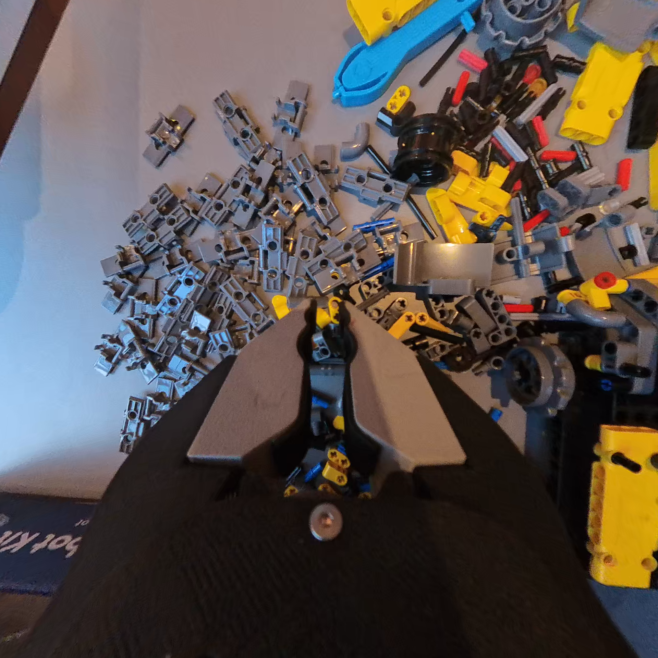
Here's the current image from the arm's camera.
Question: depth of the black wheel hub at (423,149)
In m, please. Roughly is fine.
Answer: 0.13

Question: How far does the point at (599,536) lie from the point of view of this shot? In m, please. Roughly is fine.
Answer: 0.13

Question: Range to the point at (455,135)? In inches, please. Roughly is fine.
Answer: 5

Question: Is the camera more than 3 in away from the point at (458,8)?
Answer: Yes

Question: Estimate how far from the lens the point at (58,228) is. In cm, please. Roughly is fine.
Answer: 18

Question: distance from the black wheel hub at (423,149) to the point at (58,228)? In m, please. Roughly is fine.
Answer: 0.22

